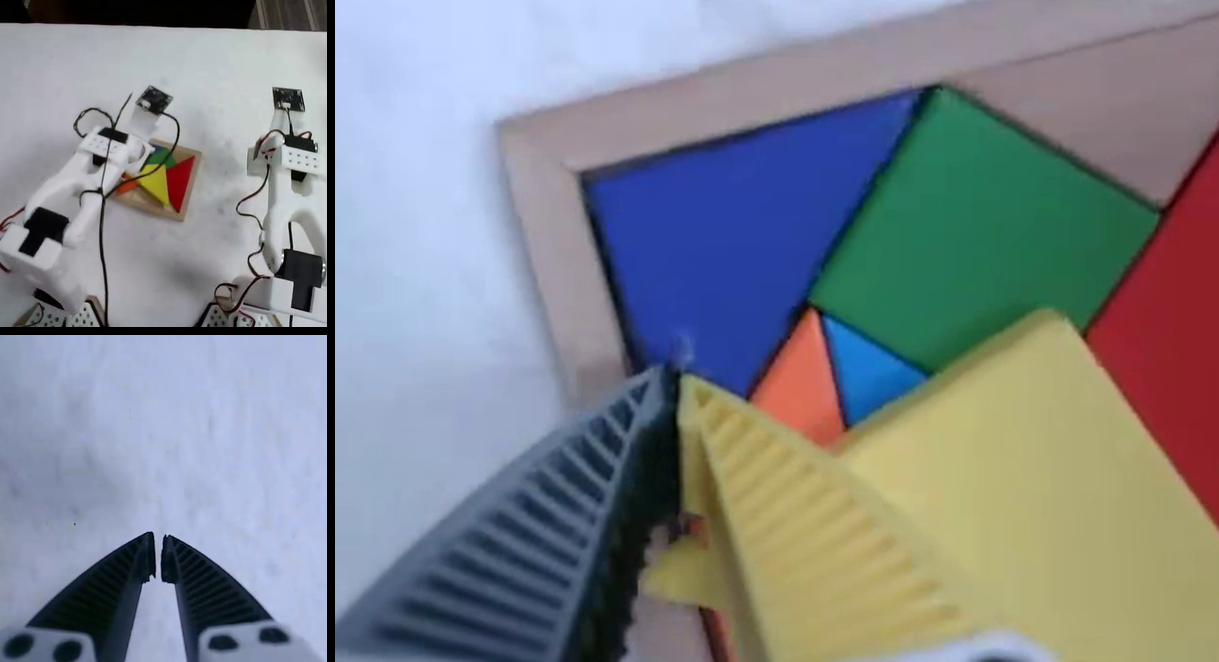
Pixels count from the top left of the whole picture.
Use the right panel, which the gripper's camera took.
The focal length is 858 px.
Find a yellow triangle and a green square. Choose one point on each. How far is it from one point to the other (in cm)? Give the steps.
Yellow triangle: at (1092, 494), depth ≈ 11.2 cm
Green square: at (985, 225), depth ≈ 11.7 cm
Gap in the image plane ≈ 3.7 cm
Depth gap = 11.7 − 11.2 = 0.5 cm
Straight-line distance = √(gap in the image plane² + depth gap²) = √(3.7² + 0.5²) = 3.7 cm
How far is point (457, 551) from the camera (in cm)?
9.0
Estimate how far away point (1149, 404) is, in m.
0.120
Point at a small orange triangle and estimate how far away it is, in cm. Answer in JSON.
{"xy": [787, 381], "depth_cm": 12.2}
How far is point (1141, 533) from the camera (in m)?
0.112
